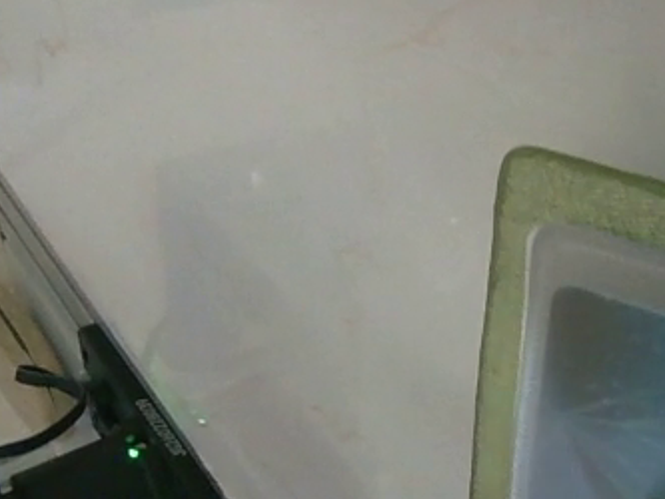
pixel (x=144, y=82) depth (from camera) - 271 mm.
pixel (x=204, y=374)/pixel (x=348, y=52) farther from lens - Pixel (x=204, y=374).
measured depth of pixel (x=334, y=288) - 196 mm.
